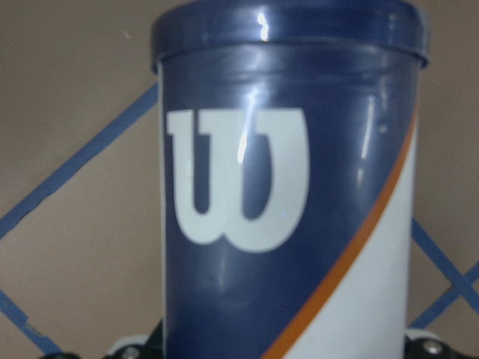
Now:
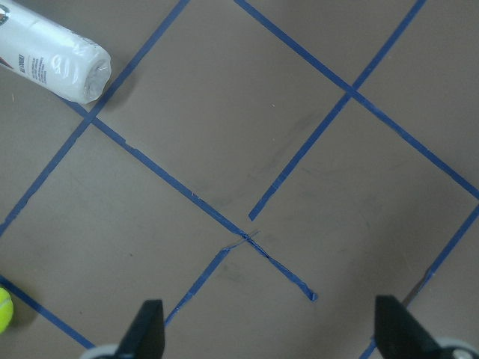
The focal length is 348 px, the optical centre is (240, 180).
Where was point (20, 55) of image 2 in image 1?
out of view
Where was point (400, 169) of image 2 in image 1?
out of view
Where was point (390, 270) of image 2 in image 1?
out of view
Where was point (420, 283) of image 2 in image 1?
out of view
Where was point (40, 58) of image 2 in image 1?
out of view
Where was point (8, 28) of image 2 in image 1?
out of view
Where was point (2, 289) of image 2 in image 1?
out of view
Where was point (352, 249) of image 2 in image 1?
out of view
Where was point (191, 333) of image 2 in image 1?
out of view
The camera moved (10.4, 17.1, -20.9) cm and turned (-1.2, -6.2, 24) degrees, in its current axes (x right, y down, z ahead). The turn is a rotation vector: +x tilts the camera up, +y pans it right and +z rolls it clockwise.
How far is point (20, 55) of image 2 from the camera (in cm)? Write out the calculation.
Match in image 1: out of view, so can't triangulate
Estimated depth ≈ 37.6 cm
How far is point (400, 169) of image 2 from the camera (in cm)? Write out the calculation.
Match in image 1: out of view, so can't triangulate
Estimated depth ≈ 46.1 cm
